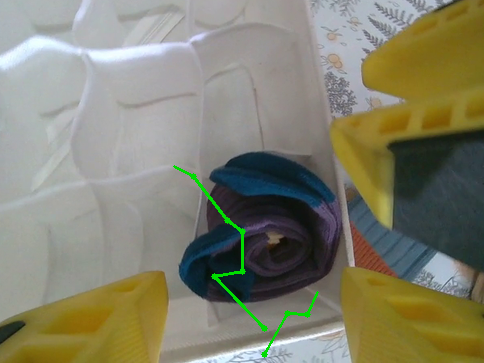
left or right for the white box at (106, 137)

left

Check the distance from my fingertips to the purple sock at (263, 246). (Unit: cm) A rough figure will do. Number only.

8

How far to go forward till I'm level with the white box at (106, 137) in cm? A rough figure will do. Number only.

17

